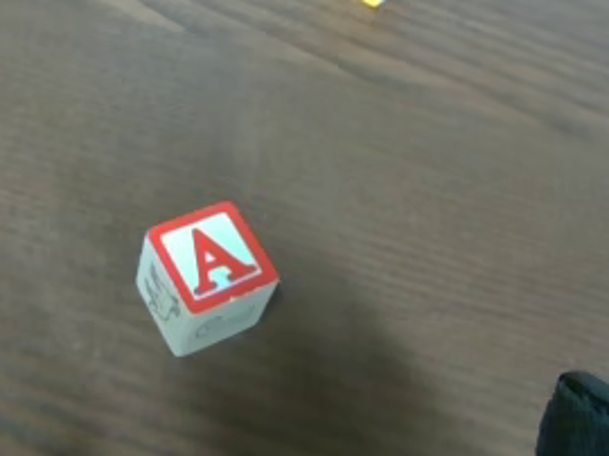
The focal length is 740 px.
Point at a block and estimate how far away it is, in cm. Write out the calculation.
Pixel: (206, 272)
Opposite edges: (146, 305), (260, 246)
Apparent size = √((260 − 146)² + (305 − 246)²) = 128 px
Physical size ≈ 3.9 cm
Depth = focal length × physical size ÷ apparent size = 740 × 3.9 ÷ 128 = 22.5 cm
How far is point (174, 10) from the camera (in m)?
0.32
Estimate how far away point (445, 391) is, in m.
0.23
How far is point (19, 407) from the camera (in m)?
0.20
